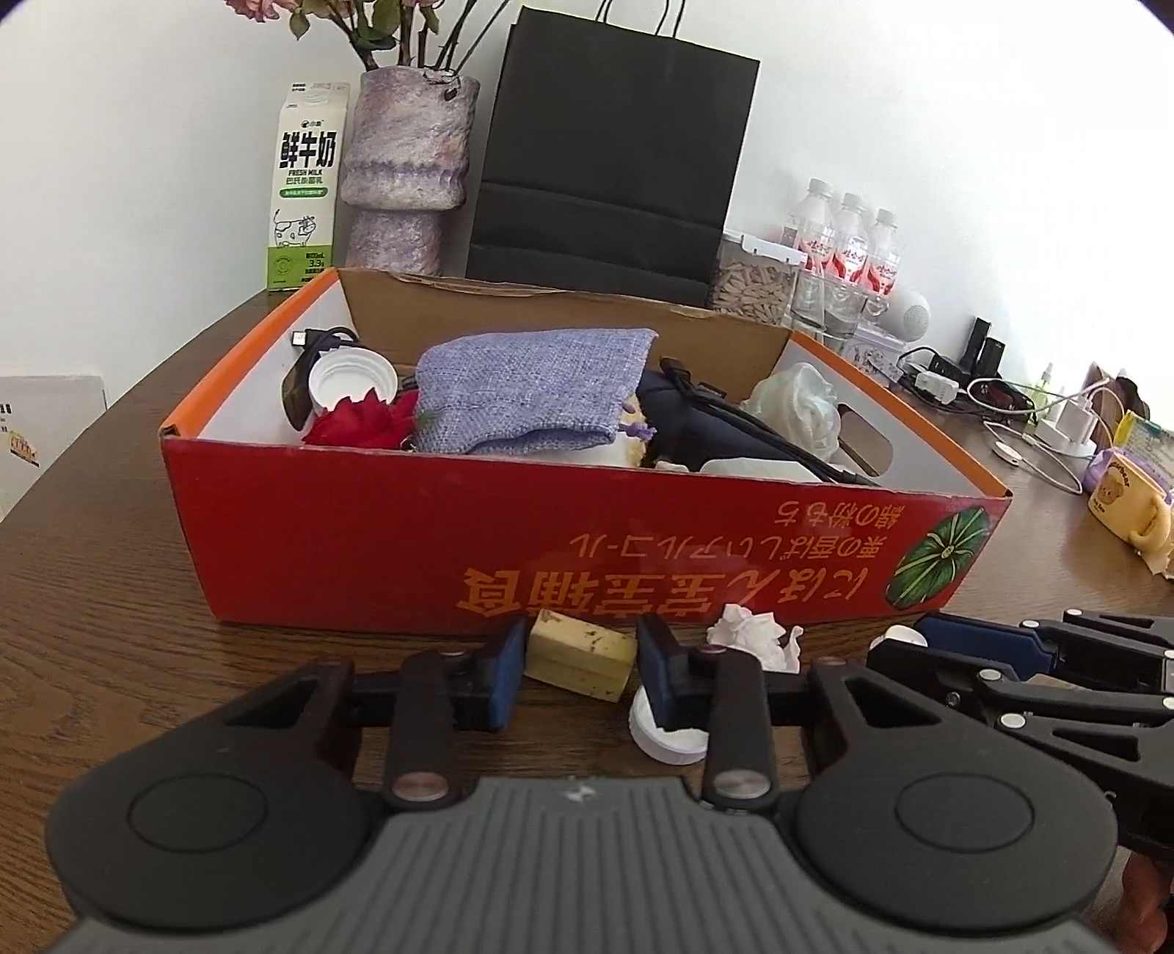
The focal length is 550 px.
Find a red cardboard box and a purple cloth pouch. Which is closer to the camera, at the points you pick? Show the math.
Red cardboard box: pixel (353, 536), depth ≈ 13.9 cm
Purple cloth pouch: pixel (536, 390), depth ≈ 19.9 cm
Depths: 13.9 < 19.9
Answer: red cardboard box
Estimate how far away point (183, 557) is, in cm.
17.3
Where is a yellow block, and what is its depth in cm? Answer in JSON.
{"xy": [584, 654], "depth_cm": 15.1}
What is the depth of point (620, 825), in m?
0.052
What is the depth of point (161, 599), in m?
0.153
